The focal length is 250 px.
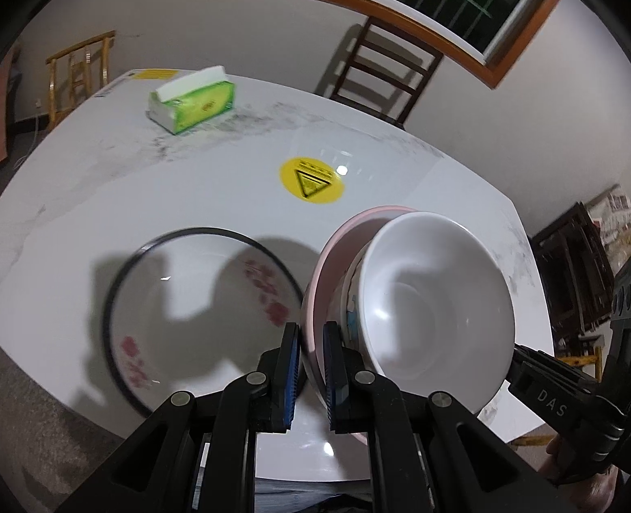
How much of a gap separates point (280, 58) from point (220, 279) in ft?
3.555

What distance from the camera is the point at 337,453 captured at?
0.193 meters

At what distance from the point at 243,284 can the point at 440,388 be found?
191 millimetres

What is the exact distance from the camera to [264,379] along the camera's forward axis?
0.247 ft

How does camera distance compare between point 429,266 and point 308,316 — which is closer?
point 308,316

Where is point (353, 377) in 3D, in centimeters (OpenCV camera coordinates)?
(1.3, 4.1, 7.8)

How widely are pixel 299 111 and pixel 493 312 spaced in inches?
19.37

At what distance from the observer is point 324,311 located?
0.449 ft

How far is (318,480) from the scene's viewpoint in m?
0.173

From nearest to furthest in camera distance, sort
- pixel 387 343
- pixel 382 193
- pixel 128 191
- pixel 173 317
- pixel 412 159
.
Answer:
pixel 387 343 < pixel 173 317 < pixel 128 191 < pixel 382 193 < pixel 412 159

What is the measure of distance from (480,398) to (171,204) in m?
0.353

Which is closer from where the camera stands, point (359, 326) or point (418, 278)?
point (359, 326)

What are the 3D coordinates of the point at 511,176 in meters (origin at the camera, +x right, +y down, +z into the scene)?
(1.270, -0.538, 1.197)

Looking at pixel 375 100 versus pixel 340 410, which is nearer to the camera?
pixel 340 410

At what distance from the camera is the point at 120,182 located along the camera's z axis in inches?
10.15

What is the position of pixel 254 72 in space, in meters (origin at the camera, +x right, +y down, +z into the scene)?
(-0.276, -0.843, 0.891)

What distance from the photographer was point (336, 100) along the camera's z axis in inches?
35.12

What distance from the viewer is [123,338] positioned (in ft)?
0.520

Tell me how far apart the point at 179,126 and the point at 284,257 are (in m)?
0.279

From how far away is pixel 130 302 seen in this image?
0.174 metres

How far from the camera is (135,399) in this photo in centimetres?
13.7

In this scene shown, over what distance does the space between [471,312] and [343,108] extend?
21.59 inches

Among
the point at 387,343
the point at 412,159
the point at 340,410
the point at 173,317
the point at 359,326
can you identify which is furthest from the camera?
the point at 412,159
